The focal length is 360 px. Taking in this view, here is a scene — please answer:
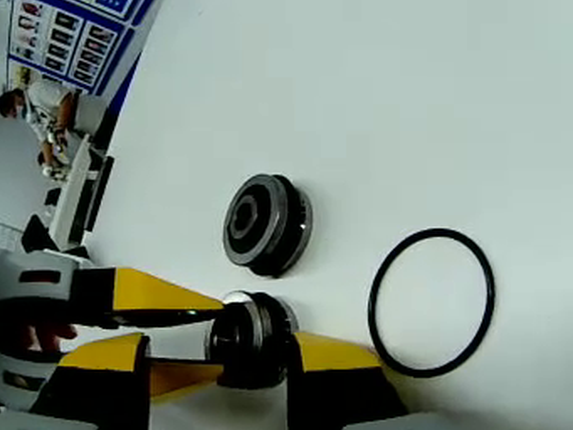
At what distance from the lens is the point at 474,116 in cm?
10.2

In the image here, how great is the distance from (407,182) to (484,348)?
6.2 cm

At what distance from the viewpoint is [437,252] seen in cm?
10.3

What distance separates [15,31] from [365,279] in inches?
144.86

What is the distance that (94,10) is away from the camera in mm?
2194

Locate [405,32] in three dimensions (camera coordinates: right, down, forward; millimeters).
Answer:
(55, -75, 133)

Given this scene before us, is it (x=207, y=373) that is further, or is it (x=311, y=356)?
(x=207, y=373)

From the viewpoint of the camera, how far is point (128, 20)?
2.343 metres

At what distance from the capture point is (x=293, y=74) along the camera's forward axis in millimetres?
199

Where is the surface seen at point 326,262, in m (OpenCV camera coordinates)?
(0.016, 0.019, 0.139)

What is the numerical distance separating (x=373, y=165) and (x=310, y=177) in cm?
3.7

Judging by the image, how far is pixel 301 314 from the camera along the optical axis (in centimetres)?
14.1

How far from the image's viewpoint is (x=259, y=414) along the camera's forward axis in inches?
5.40

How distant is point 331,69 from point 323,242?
0.289 ft

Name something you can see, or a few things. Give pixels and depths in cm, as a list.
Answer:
- held wheel (254, 340): 12.8 cm

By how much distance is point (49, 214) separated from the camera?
2.953m

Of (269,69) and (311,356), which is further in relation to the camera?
(269,69)

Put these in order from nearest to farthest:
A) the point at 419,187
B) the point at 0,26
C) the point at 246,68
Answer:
the point at 419,187 → the point at 246,68 → the point at 0,26
